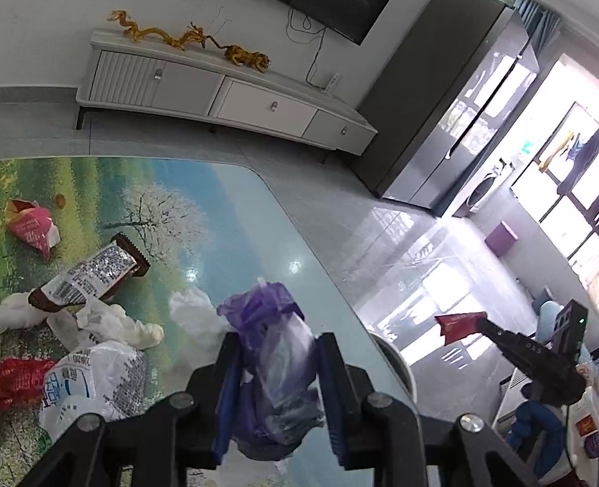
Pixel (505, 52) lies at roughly 1.47 metres from the camera.
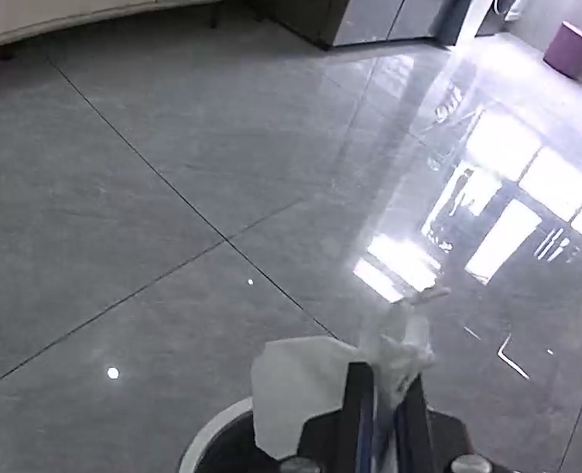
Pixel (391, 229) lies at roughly 1.13 metres from the camera.
